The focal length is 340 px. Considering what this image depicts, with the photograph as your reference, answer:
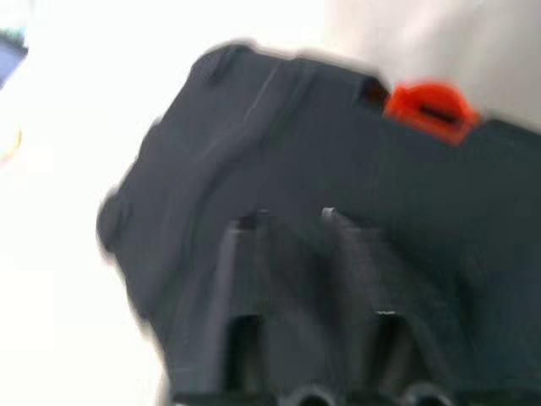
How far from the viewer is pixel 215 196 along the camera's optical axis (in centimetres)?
12.1

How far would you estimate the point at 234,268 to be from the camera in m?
0.07

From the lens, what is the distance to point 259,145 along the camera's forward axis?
0.12 metres

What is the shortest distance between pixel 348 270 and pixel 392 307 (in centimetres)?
1.1

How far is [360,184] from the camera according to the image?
0.10 m

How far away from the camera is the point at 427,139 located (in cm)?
9.4

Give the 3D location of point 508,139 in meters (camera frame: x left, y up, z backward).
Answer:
(-0.063, 0.017, -0.086)

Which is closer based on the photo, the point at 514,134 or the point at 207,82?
the point at 514,134

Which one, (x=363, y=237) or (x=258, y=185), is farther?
(x=258, y=185)

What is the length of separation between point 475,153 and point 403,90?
0.03 metres

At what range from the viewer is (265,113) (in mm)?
124

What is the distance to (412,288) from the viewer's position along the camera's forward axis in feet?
0.23

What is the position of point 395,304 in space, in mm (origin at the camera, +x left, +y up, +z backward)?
(-23, -18, -61)

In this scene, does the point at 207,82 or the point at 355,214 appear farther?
the point at 207,82

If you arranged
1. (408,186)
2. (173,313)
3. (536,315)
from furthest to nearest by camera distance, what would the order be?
1. (173,313)
2. (408,186)
3. (536,315)

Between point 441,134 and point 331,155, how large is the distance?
0.03 metres

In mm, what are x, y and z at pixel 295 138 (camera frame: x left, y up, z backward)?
(-9, 23, -115)

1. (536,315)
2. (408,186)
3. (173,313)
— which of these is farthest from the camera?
(173,313)

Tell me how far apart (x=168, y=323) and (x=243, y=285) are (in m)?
0.07

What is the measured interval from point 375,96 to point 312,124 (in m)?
0.02

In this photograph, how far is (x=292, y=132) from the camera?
0.381 ft

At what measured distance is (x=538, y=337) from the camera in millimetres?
69

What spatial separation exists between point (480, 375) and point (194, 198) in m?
0.10
